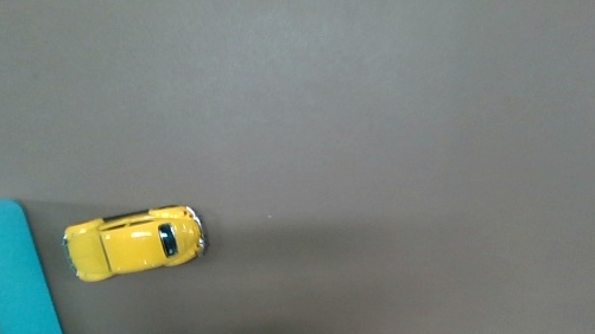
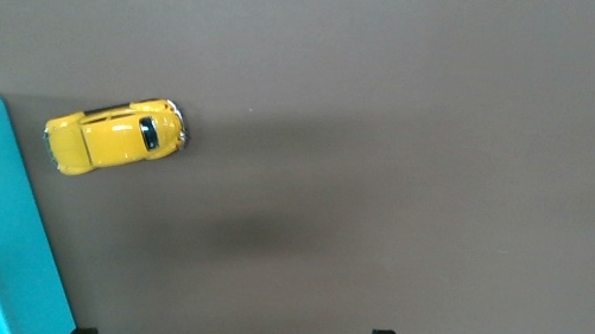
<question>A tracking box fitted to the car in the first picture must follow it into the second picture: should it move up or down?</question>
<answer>up</answer>
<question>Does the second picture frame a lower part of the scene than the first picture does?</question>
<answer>yes</answer>
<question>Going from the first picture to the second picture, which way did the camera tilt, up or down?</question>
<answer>down</answer>
